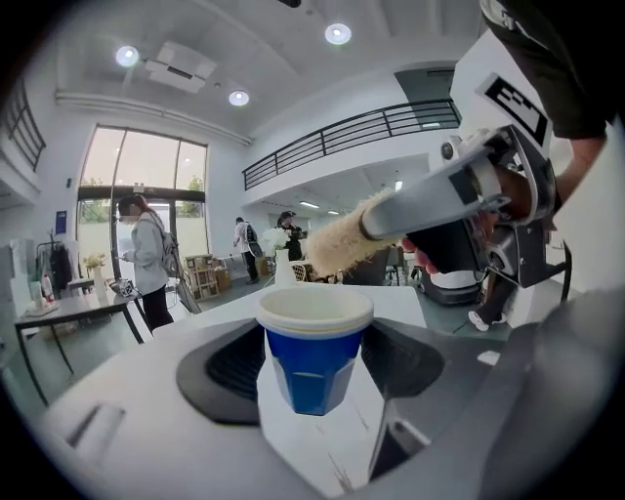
Between the surface at (210, 197) and the surface at (432, 289), the one that lies farther from the camera is the surface at (210, 197).
Between the surface at (276, 151) and the surface at (270, 365), the one that lies farther from the camera is the surface at (276, 151).
Between the surface at (202, 241) and the surface at (386, 224), the one that lies farther from the camera is the surface at (202, 241).
The surface at (207, 208) sits 3.56 m from the camera.
